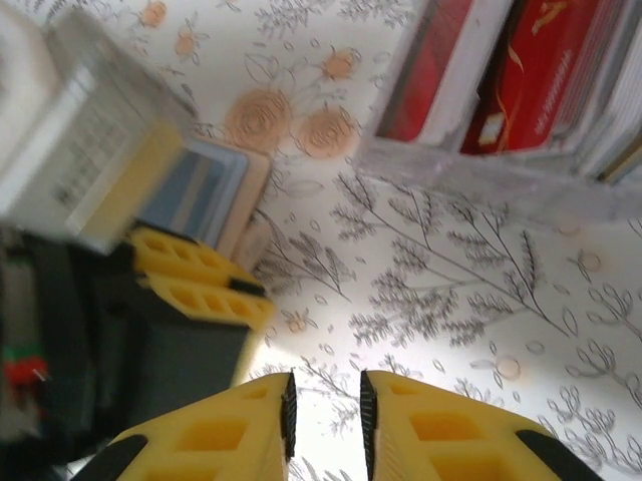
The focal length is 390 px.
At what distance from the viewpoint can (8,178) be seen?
0.247 feet

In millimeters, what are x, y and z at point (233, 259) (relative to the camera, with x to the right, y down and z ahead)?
(-48, 10, 206)

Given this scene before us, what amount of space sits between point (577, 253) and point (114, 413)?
0.591ft

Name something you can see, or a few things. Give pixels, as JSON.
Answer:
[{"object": "clear tray", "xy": [471, 165]}]

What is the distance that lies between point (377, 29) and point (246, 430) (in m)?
0.203

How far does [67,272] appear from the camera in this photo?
10.4 cm

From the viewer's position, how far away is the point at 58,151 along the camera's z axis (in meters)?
0.077

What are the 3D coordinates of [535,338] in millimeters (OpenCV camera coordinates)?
(88, 41, 161)

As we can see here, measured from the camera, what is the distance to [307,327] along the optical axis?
0.625ft

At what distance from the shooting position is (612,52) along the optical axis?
10.6 cm

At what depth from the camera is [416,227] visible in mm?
182

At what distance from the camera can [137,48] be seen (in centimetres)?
25.3

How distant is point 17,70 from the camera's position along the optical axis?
0.225 ft

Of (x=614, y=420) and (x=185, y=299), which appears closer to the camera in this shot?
(x=185, y=299)

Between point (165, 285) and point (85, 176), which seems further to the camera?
point (165, 285)

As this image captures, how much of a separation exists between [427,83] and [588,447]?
15.2 centimetres

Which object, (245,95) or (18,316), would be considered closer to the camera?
(18,316)

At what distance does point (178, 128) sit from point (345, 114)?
13.0 centimetres
